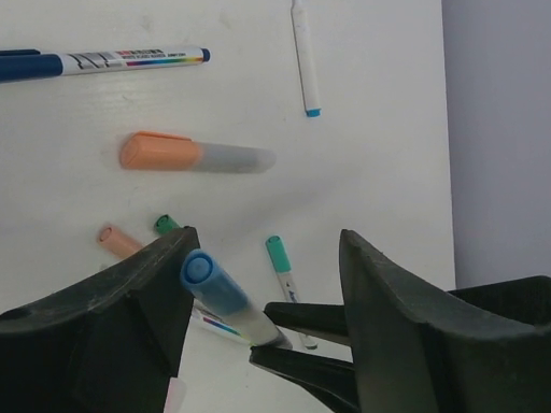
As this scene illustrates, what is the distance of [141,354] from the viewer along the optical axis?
95mm

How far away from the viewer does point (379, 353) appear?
3.45 inches

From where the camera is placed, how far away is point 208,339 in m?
0.304

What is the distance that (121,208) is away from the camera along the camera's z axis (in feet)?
0.808

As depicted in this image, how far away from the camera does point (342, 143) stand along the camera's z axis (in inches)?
16.58

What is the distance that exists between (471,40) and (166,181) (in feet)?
1.913

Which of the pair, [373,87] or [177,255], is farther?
[373,87]

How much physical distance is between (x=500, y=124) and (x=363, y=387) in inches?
25.95

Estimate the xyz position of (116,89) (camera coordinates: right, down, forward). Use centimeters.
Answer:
(-9.1, -6.7, 23.8)

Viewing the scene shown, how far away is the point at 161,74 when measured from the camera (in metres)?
0.259

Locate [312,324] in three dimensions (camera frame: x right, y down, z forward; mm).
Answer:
(16, 50, 183)

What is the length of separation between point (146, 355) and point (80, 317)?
0.105ft

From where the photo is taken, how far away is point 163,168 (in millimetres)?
256

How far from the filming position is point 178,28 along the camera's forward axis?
0.266 meters

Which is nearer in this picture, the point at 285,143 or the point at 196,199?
the point at 196,199

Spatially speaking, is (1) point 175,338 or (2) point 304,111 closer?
(1) point 175,338

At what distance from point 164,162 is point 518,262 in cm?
65.5

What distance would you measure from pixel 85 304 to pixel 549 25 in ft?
2.294

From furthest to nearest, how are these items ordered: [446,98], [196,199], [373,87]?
1. [446,98]
2. [373,87]
3. [196,199]

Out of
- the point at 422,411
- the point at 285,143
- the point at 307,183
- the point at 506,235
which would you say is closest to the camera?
the point at 422,411

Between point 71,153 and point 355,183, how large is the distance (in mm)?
294

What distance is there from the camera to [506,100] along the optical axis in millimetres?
634

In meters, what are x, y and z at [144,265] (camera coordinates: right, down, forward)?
(-0.032, 0.014, 0.105)
